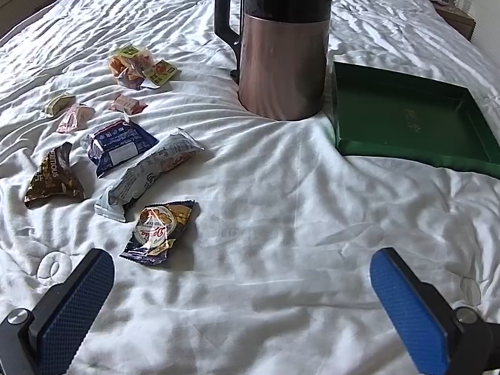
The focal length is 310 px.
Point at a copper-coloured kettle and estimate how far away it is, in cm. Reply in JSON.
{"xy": [284, 42], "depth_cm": 39.6}
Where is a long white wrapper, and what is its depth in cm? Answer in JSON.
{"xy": [147, 176], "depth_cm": 36.1}
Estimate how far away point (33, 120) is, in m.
0.45
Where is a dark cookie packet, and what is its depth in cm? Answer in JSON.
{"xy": [159, 233], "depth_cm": 29.7}
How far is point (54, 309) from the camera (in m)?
0.07
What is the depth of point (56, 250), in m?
0.30
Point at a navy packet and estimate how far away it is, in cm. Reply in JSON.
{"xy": [119, 139], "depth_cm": 39.2}
